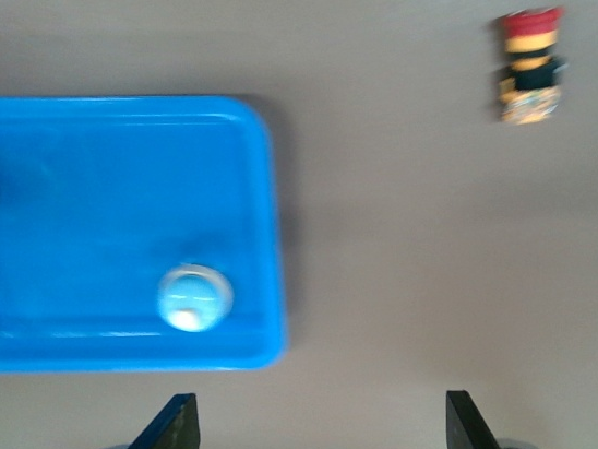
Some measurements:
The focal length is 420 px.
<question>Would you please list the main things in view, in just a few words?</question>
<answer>Blue tray, round shiny object, small multicoloured figure, gripper fingers</answer>
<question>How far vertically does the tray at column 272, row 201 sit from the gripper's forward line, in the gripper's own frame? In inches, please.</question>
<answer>up by 2.9 inches</answer>
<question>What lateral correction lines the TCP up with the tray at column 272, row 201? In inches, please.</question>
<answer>left by 2.2 inches</answer>
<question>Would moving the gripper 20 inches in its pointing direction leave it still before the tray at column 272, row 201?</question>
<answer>no</answer>
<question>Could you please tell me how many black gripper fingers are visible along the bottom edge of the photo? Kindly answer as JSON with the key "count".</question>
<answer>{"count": 2}</answer>
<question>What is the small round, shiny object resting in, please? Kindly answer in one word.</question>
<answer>Tray</answer>
